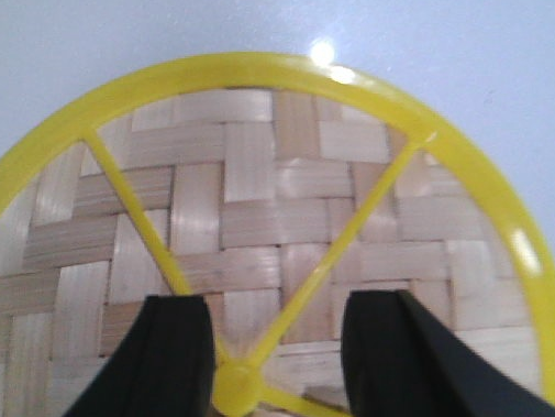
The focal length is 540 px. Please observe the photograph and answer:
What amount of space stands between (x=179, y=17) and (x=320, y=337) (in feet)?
0.832

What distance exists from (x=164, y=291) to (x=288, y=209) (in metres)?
0.044

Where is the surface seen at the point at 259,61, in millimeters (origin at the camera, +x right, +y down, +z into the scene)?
(-6, -51, 187)

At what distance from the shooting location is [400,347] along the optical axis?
0.314ft

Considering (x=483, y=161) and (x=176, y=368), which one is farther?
(x=483, y=161)

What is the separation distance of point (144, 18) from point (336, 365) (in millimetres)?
267

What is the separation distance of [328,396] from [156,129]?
9.7 cm

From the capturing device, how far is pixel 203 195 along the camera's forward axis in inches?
6.53

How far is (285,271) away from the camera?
0.158 meters

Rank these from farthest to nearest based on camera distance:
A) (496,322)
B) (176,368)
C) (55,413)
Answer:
1. (496,322)
2. (55,413)
3. (176,368)

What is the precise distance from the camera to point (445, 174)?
18.2cm

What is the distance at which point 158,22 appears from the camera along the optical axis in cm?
33.8

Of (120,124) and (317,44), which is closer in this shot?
(120,124)

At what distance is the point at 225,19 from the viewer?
1.118 feet

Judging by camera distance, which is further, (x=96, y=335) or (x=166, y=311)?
(x=96, y=335)

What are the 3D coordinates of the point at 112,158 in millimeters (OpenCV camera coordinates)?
(-53, -16, 172)

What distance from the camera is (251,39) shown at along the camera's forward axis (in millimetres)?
340

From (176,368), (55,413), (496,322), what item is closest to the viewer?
(176,368)

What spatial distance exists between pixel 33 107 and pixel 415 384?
303mm

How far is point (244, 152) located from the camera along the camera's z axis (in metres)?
0.172

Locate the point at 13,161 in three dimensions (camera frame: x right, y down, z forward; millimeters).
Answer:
(-85, -15, 174)

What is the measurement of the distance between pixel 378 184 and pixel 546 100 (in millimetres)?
227

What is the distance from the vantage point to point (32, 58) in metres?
0.328
